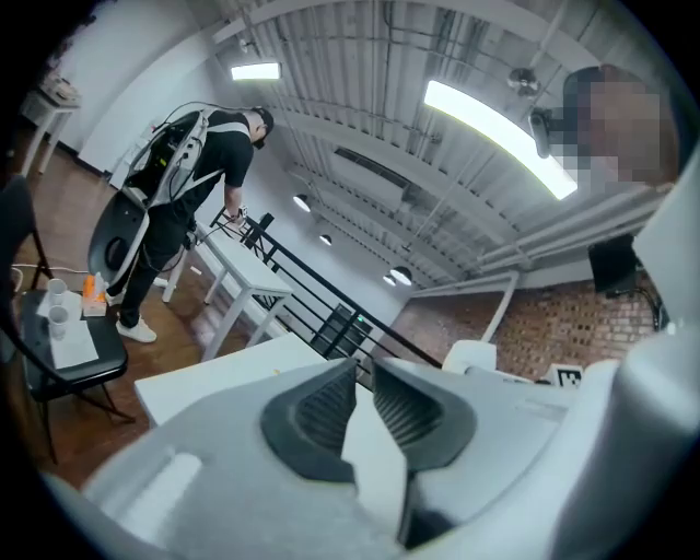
Compare the depth of the surface at (461, 203) and the surface at (396, 313); which is closer to the camera?

the surface at (461, 203)

From the camera, how far is the table located at (218, 378)? I need it in m.

about 0.24 m

